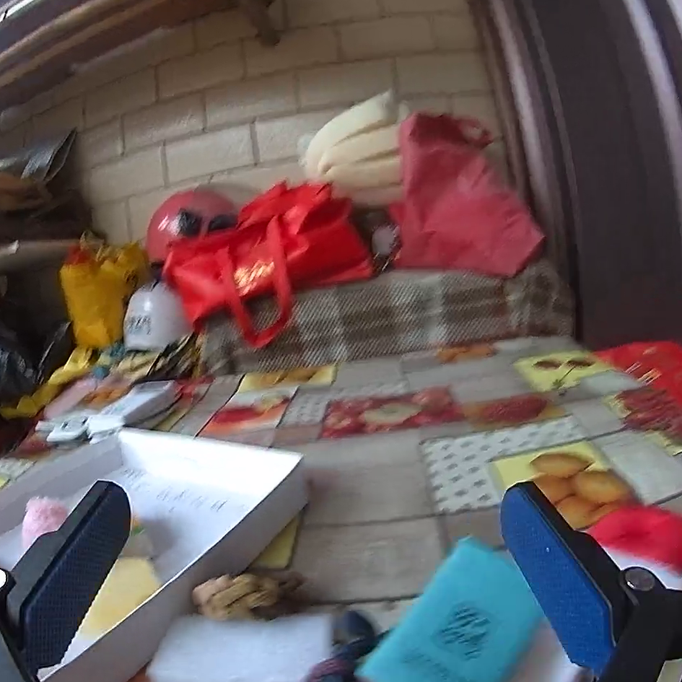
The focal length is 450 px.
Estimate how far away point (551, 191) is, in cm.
78.6
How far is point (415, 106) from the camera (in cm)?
103.4
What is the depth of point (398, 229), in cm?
93.5
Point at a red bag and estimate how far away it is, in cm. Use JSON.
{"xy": [293, 239], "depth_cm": 80.6}
